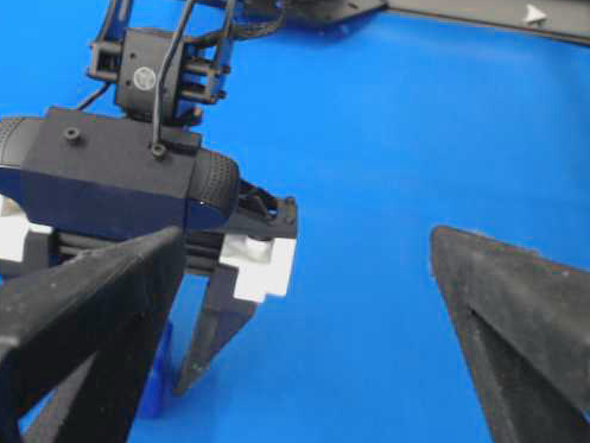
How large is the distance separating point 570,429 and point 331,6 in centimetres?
62.5

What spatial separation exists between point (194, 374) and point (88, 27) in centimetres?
38.8

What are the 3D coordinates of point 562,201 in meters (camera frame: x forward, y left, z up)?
(0.581, -0.203, 0.015)

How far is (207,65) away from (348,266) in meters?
0.227

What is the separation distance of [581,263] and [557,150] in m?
0.121

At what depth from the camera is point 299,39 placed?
2.251 ft

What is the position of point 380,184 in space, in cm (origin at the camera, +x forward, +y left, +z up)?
(56.8, -6.3, 2.7)

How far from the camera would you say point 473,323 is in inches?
5.27

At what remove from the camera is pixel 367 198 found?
21.86 inches

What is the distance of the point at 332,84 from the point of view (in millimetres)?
646

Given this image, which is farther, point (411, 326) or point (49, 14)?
point (49, 14)

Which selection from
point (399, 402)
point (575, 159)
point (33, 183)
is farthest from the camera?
point (575, 159)

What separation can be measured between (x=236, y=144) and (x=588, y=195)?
273 millimetres

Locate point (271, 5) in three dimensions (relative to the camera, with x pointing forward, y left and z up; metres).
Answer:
(0.689, 0.021, 0.194)

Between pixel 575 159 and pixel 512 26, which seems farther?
pixel 512 26

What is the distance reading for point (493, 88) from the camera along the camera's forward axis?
26.32 inches

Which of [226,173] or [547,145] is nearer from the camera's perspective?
[226,173]

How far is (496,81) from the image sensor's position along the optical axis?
2.218 ft

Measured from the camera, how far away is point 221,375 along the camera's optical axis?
1.406ft

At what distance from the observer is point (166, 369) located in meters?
0.414

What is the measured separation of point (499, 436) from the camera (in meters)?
0.122

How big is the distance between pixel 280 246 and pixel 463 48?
0.443m

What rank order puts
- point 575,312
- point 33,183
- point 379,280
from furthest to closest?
point 379,280
point 33,183
point 575,312
